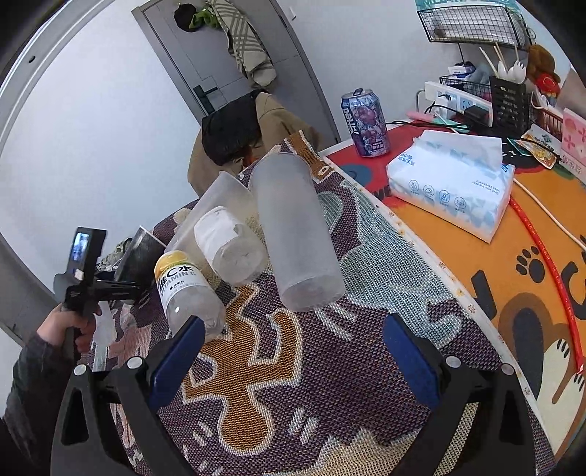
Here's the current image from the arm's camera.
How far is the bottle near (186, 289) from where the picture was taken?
204 millimeters

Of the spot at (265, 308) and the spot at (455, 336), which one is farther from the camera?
the spot at (265, 308)

